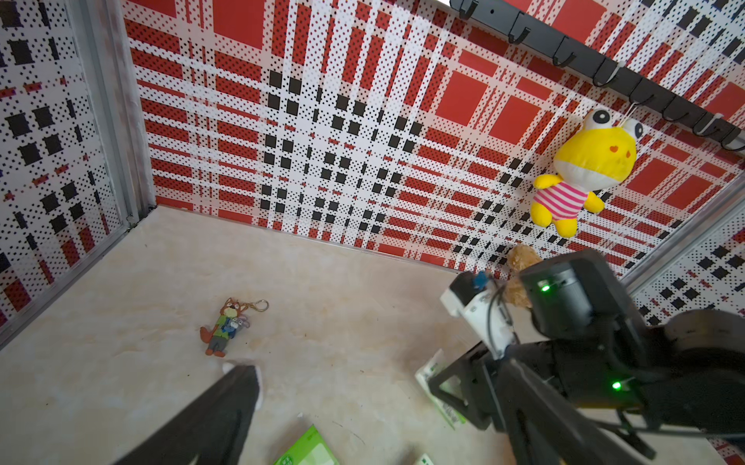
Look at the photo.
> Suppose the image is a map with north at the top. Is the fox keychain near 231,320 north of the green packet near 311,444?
Yes.
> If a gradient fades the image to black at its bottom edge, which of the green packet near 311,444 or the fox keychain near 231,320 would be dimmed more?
The green packet.
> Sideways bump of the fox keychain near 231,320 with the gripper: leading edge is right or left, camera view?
Left.
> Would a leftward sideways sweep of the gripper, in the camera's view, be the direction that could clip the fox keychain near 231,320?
Yes.
